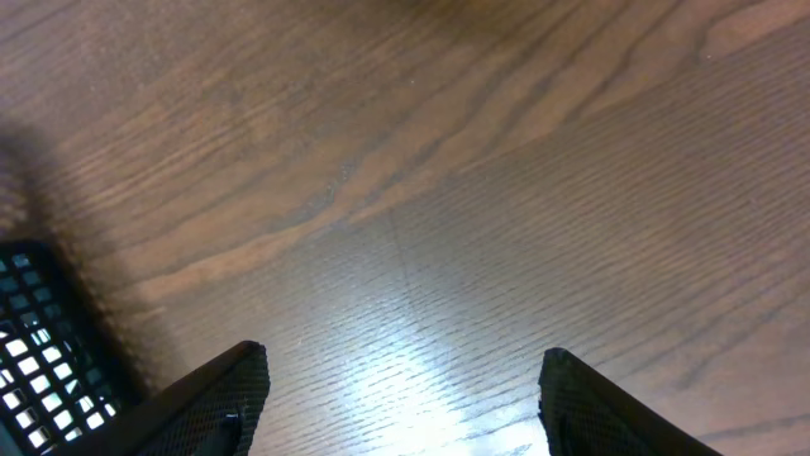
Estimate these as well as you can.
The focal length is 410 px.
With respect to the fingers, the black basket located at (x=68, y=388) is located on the left.
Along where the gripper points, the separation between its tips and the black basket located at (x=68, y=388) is 0.109 metres.
